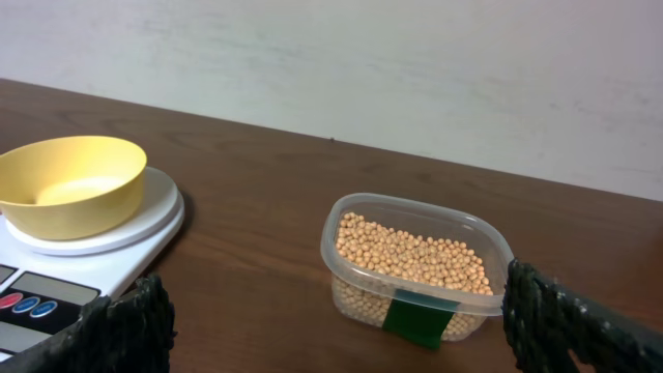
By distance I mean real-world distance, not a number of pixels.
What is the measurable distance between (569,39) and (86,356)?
2.088 ft

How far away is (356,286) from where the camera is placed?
24.4 cm

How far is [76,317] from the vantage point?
239mm

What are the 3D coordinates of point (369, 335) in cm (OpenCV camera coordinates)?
(3.5, 12.6, 28.2)

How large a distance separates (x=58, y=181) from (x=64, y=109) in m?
0.36

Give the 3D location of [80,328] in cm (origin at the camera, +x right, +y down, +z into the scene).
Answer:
(-5.1, 2.9, 6.8)

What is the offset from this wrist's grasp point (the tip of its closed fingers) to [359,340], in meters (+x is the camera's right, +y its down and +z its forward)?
(0.027, 0.094, 0.182)

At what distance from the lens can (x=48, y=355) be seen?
62 mm

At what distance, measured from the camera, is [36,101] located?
1.989ft

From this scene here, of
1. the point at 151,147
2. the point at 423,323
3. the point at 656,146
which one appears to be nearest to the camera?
the point at 423,323

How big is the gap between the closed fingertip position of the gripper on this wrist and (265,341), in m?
0.20

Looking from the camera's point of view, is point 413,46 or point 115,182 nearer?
point 115,182

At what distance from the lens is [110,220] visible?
0.927 feet

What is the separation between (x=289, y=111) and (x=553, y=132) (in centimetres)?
45.1

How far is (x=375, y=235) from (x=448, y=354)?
0.11 meters

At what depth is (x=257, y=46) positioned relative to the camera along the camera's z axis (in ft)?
1.85

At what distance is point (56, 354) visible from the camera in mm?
63

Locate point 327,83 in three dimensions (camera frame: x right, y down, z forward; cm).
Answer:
(0.0, -17.3, 57.5)

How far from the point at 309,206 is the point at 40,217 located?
0.866 ft

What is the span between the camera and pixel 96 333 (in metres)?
0.07

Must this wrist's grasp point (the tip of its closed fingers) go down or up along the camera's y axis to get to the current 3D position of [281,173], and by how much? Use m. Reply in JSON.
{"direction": "up", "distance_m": 0.051}

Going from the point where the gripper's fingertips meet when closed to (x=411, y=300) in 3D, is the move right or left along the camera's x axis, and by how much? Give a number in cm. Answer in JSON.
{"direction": "right", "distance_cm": 6.0}

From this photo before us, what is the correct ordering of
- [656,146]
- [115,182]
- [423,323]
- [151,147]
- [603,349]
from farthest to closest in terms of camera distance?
[656,146] > [151,147] > [115,182] > [423,323] > [603,349]

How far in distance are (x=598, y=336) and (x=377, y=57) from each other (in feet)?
1.76

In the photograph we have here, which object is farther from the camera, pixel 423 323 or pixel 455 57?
pixel 455 57

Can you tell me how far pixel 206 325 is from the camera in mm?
269

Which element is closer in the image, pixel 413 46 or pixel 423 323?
pixel 423 323
